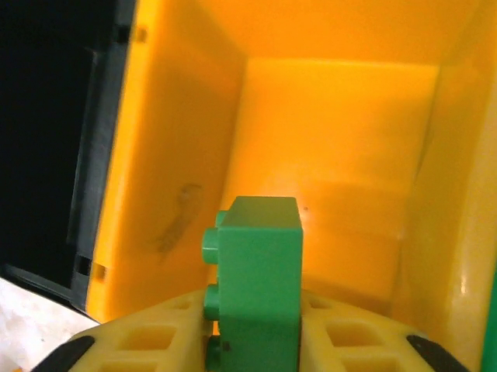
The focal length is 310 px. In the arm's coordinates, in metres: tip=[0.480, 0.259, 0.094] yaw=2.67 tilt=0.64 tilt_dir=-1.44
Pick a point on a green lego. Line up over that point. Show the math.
Green lego: pixel (260, 263)
Spot straight below the gripper: (250, 304)
Gap right in the picture ≈ 0.011 m
Gap up in the picture ≈ 0.017 m
Picture right, in the arm's axes = (cos(yaw), sin(yaw)) = (cos(2.67), sin(2.67)) = (-0.891, 0.454)
Picture up, in the arm's axes = (-sin(yaw), cos(yaw)) = (-0.454, -0.891)
Move = gap right × picture right + gap up × picture up = 0.011 × (-0.891, 0.454) + 0.017 × (-0.454, -0.891) = (-0.018, -0.010) m
Target = tip + move = (0.480, 0.259) + (-0.018, -0.010) = (0.462, 0.249) m
Distance to move = √((-0.018)² + (-0.010)²) = 0.021 m
Lined up to begin with (within 0.02 m)? 0.021 ≥ 0.02, so no
